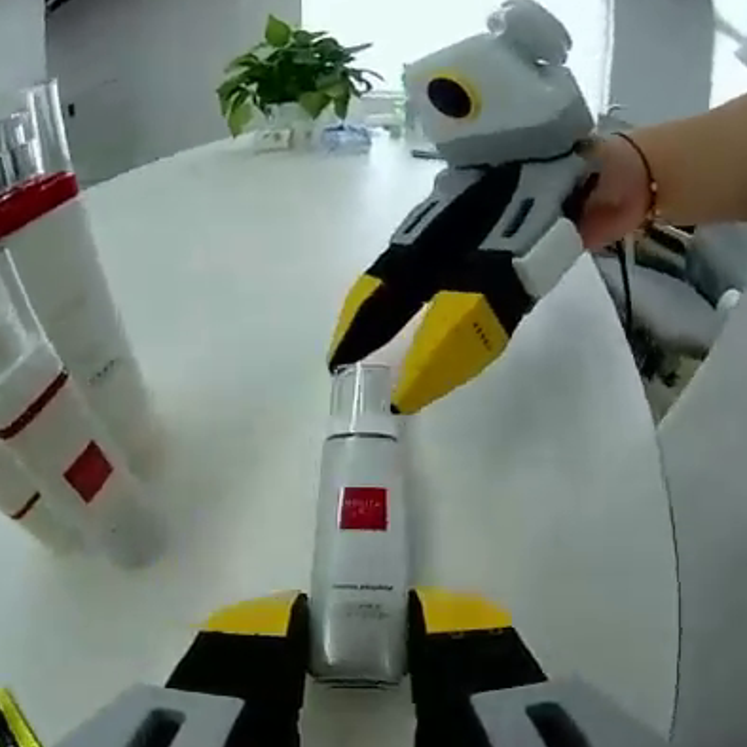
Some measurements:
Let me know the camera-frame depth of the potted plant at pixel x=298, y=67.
680 millimetres
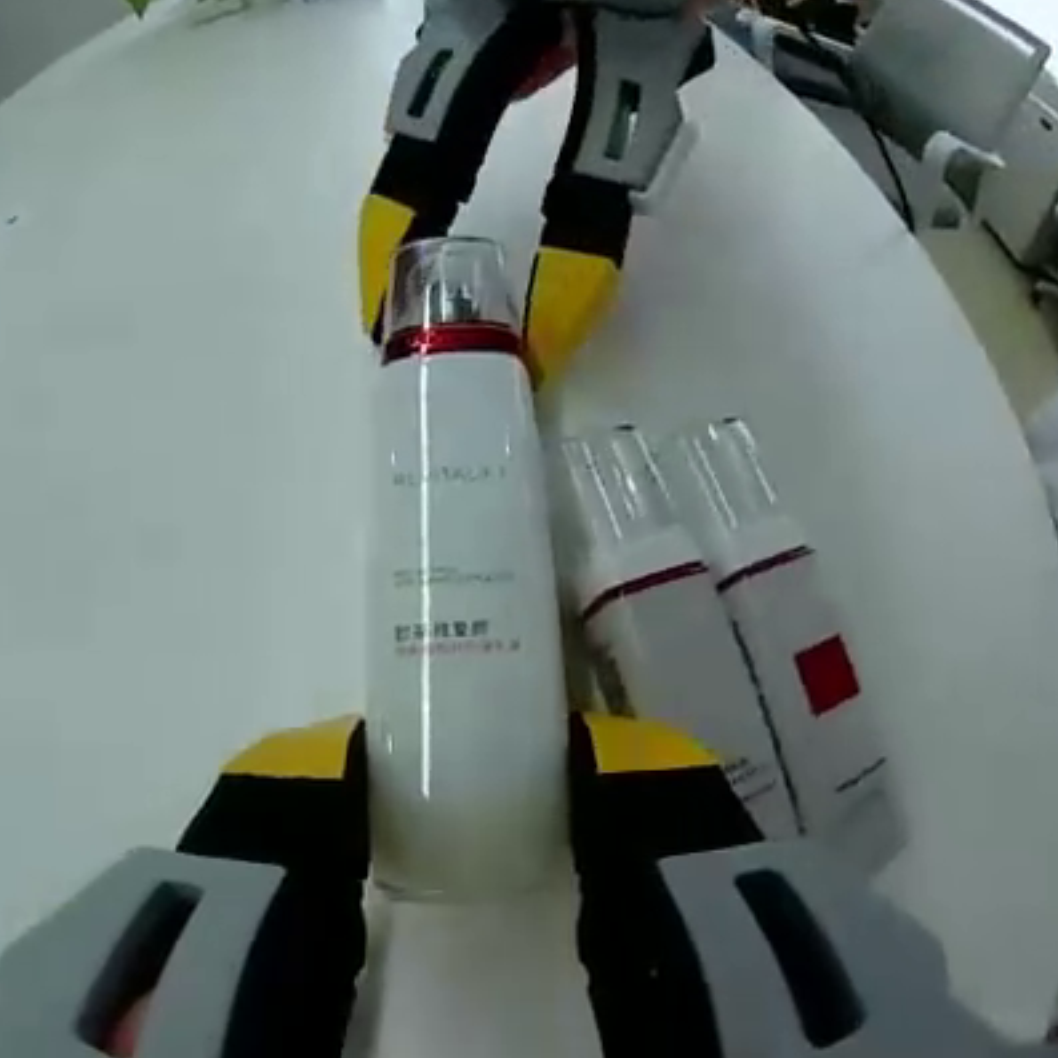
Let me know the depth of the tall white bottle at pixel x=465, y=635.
101 millimetres
